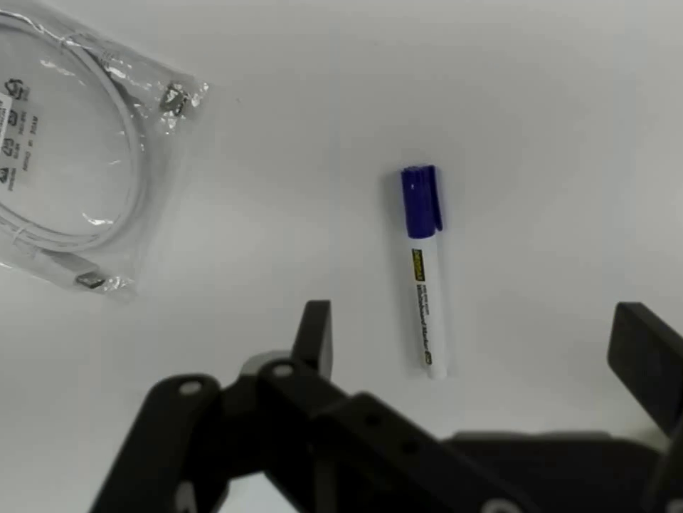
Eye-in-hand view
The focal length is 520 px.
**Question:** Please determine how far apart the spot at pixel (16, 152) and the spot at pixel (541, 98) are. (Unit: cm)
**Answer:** About 29.4 cm, straight-line.

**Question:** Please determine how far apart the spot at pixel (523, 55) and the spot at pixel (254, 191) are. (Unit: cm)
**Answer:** About 16.2 cm, straight-line.

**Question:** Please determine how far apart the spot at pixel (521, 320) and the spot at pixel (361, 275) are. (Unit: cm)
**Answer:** About 10.2 cm, straight-line.

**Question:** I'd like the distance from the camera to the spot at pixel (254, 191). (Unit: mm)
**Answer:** I'd estimate 304 mm.

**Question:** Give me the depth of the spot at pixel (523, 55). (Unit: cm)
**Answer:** 25.8 cm.

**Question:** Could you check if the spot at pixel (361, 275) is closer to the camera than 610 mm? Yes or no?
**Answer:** yes

